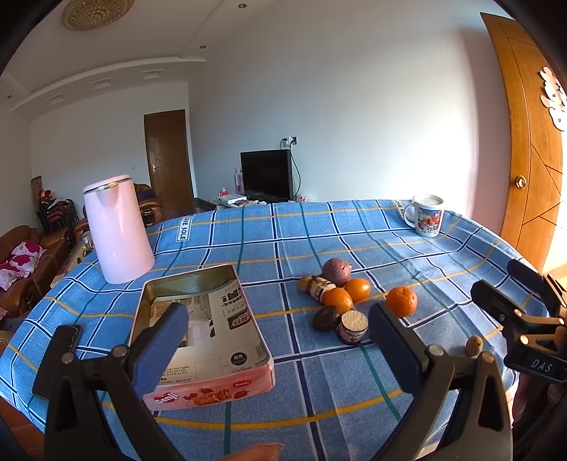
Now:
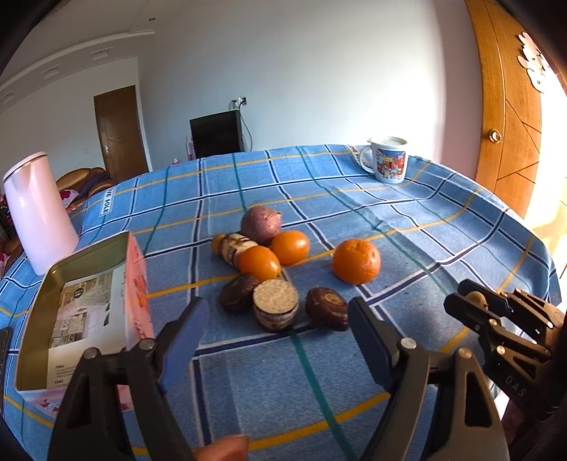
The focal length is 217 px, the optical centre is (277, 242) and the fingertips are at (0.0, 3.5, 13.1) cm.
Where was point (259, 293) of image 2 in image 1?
[345, 319]
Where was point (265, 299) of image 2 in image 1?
[348, 322]
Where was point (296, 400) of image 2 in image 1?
[364, 384]
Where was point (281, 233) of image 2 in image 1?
[352, 280]
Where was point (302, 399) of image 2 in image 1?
[368, 384]
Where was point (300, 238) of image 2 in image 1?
[365, 284]
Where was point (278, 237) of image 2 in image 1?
[350, 282]
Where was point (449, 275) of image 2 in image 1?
[464, 312]
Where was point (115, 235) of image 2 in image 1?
[218, 267]
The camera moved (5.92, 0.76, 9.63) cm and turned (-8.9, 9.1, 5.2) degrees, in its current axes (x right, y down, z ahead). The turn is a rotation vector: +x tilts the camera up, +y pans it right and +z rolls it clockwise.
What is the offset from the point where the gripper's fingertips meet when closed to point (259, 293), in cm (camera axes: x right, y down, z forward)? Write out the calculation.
Same point in image 1: (345, 319)
Lens distortion: too large to triangulate
Depth by eye ≈ 15.7 cm
Right of the camera = (x - centre x) * depth / focal length = (259 - 277) * 15.7 / 217 = -1.3 cm
Down from the camera = (y - centre y) * depth / focal length = (293 - 242) * 15.7 / 217 = 3.7 cm
From the fingertips = (right, down, depth) - fingertips = (-1.3, 3.7, 15.7) - (0.0, 3.5, 13.1) = (-1.3, 0.2, 2.6) cm
Between the fingers? no
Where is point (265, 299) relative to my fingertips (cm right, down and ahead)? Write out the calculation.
Same point in image 1: (348, 322)
Lens distortion: too large to triangulate
Depth by eye ≈ 15.3 cm
Right of the camera = (x - centre x) * depth / focal length = (265 - 277) * 15.3 / 217 = -0.8 cm
Down from the camera = (y - centre y) * depth / focal length = (299 - 242) * 15.3 / 217 = 4.0 cm
From the fingertips = (right, down, depth) - fingertips = (-0.8, 4.0, 15.3) - (0.0, 3.5, 13.1) = (-0.8, 0.5, 2.2) cm
Between the fingers? no
